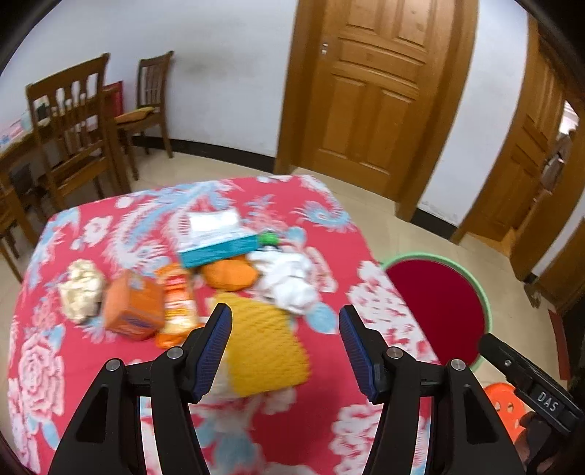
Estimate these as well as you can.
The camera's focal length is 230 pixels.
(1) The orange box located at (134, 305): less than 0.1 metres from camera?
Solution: no
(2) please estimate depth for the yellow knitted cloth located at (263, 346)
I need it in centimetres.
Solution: The camera is 15.9 centimetres from the yellow knitted cloth located at (263, 346).
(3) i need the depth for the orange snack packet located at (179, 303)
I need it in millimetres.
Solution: Maybe 196 millimetres.
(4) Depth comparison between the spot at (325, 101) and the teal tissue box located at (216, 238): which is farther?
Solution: The spot at (325, 101) is the more distant one.
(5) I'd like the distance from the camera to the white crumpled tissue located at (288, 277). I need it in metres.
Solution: About 0.221 metres.
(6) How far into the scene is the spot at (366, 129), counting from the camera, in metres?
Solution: Depth: 1.282 metres.
